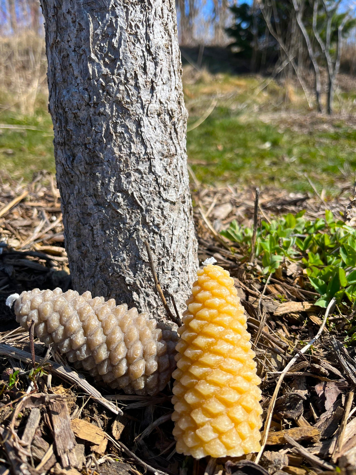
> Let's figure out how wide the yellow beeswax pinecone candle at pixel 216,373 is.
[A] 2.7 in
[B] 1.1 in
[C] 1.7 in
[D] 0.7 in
C
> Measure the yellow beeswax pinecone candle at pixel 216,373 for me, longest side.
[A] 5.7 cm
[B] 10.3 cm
B
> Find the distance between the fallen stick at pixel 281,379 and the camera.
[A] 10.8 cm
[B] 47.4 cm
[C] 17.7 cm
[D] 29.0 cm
D
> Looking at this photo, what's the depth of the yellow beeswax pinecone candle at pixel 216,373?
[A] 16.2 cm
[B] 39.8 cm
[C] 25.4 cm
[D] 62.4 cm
C
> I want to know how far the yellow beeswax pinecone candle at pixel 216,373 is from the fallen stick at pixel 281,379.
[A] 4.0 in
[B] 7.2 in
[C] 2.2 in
C
